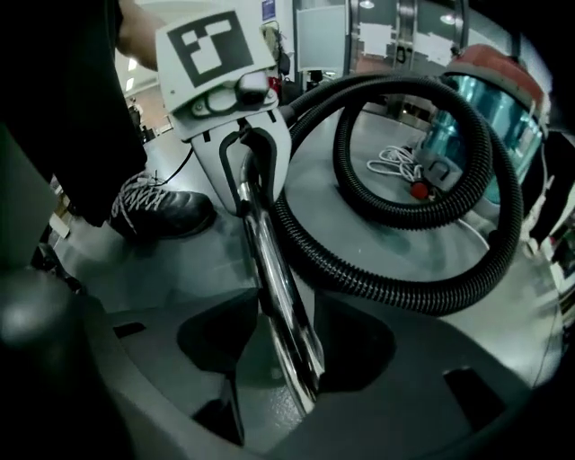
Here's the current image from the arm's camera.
point (407,184) distance from viewpoint:
289 mm
depth of the dark shoe at (162,214):
201 mm
